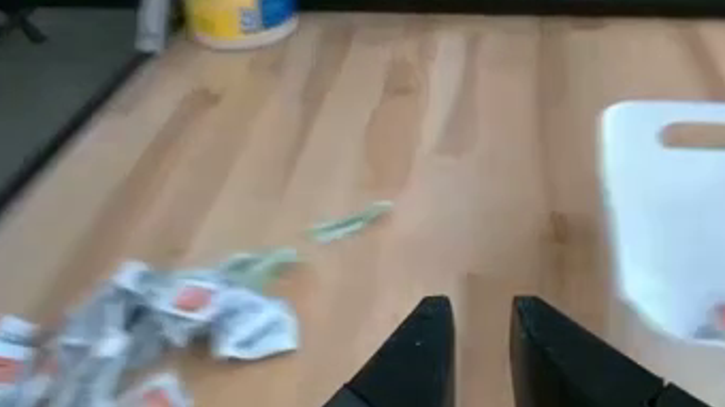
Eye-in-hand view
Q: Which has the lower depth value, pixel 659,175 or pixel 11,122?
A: Pixel 659,175
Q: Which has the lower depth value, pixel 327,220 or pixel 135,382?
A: Pixel 135,382
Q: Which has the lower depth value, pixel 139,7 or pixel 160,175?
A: Pixel 160,175
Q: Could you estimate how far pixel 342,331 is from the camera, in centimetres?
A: 38.8 cm
